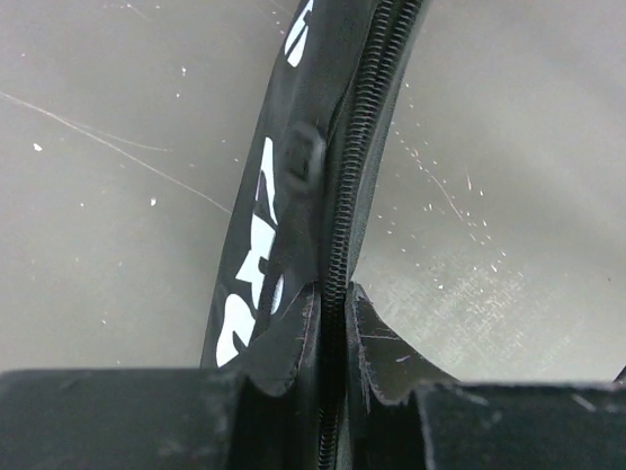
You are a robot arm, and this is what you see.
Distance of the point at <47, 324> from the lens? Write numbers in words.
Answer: two hundred ninety-one millimetres
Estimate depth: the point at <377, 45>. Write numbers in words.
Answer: one hundred thirteen millimetres
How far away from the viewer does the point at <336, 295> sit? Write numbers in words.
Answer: one hundred twenty-two millimetres
